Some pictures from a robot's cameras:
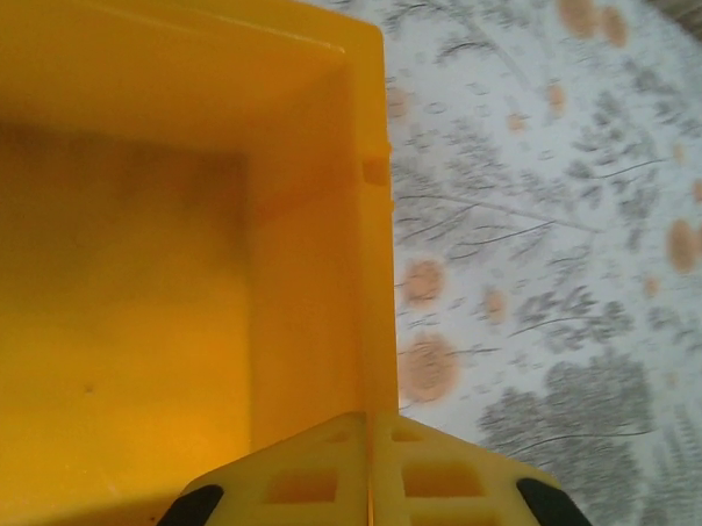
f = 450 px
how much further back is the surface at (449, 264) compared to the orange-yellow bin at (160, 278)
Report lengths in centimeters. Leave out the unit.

6.4

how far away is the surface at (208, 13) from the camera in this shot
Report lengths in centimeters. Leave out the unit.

8.6

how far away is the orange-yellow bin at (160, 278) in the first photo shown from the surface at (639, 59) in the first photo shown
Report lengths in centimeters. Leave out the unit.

34.2

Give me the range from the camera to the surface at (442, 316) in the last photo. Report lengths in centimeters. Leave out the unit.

20.6

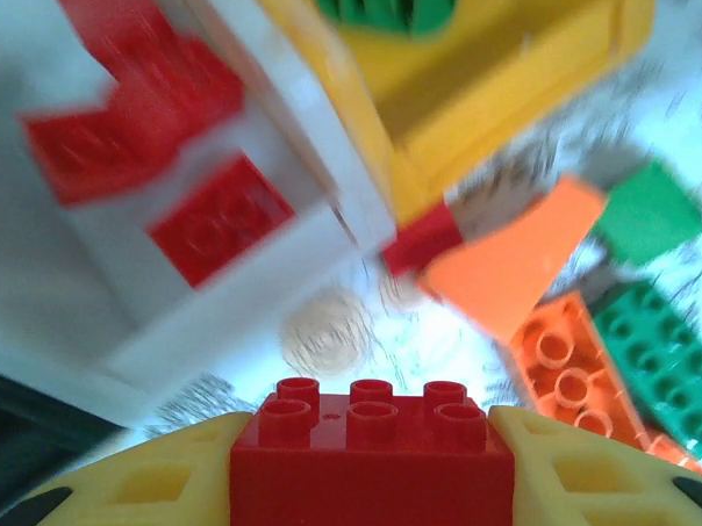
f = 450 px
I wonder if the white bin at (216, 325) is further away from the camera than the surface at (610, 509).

yep

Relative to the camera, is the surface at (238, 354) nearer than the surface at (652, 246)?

nope

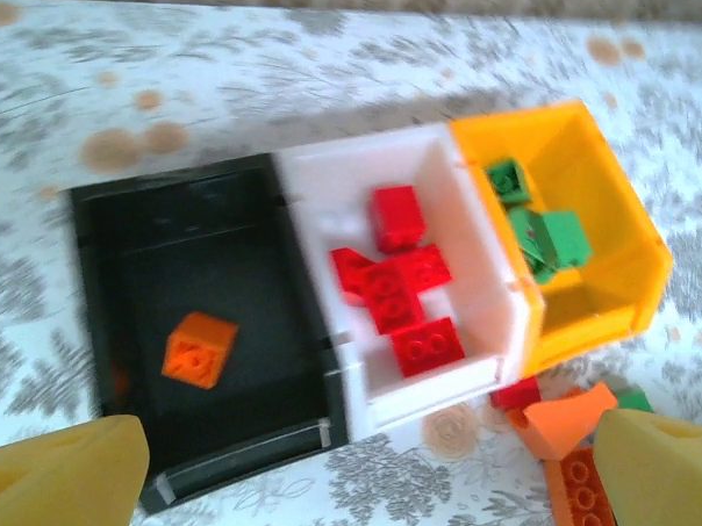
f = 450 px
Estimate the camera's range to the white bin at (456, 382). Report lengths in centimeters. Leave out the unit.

28.7

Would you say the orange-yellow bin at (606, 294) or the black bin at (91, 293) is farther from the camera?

orange-yellow bin

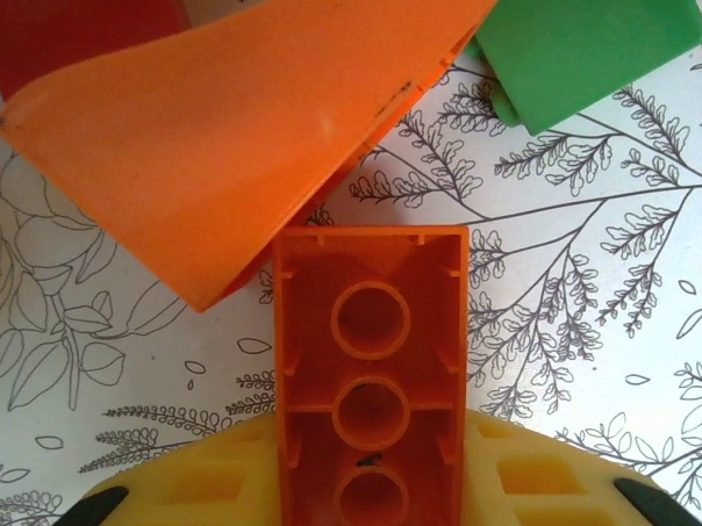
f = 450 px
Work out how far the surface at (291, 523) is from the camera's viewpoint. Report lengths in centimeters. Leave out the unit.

7.9

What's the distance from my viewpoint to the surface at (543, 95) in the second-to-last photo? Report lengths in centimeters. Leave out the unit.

44.6

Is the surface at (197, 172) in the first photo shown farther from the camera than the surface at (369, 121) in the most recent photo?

yep

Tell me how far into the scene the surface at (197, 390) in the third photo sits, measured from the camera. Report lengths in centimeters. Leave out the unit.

29.6

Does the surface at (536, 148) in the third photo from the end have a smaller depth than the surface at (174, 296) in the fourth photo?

nope

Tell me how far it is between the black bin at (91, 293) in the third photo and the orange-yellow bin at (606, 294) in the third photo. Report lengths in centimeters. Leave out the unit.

35.6

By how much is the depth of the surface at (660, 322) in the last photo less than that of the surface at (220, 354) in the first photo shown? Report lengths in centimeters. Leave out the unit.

5.2

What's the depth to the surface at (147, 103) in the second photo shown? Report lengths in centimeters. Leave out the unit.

17.5

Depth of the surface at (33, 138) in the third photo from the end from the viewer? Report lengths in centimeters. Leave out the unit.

17.1

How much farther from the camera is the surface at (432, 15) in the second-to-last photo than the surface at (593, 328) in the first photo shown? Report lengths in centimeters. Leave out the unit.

20.0

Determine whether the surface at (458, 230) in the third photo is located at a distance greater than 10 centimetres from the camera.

yep

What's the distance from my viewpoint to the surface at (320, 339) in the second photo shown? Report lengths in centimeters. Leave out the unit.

19.1

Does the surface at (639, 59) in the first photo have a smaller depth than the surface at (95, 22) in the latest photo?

nope

